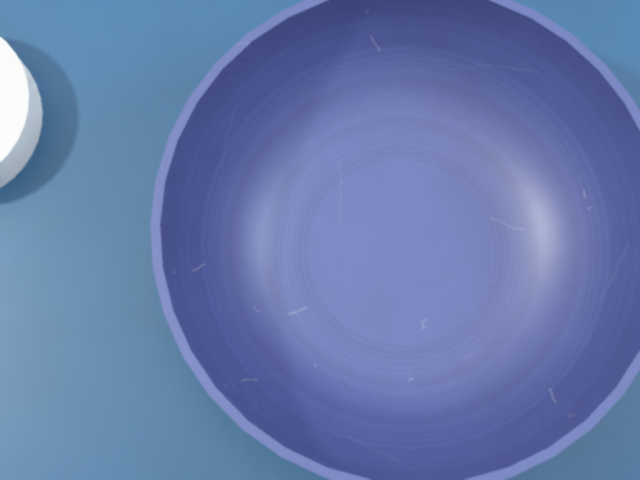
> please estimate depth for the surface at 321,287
36cm
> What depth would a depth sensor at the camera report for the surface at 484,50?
35cm
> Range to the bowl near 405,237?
36cm
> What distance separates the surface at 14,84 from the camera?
36cm
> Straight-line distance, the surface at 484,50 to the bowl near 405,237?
7cm
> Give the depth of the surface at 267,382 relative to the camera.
34cm
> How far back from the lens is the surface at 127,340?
36cm
